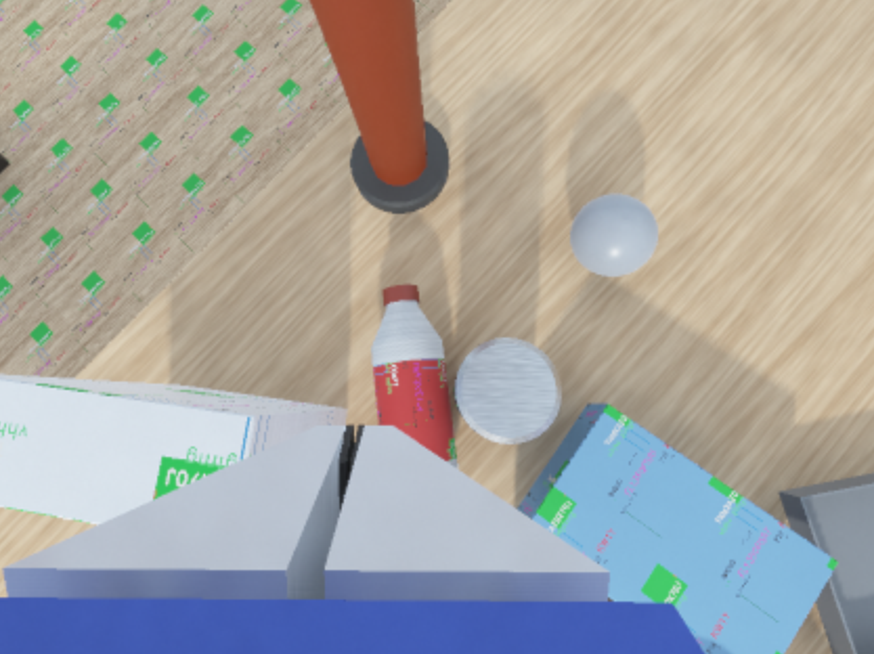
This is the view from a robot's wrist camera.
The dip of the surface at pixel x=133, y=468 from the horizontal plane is 0 degrees.
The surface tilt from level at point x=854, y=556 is 0 degrees.
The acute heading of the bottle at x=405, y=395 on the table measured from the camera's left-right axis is 83 degrees.
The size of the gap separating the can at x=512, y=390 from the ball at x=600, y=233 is 9.3 centimeters.
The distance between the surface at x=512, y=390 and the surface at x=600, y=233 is 15.5 centimeters.
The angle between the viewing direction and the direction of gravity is 8 degrees.
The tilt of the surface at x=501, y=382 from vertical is 90 degrees.
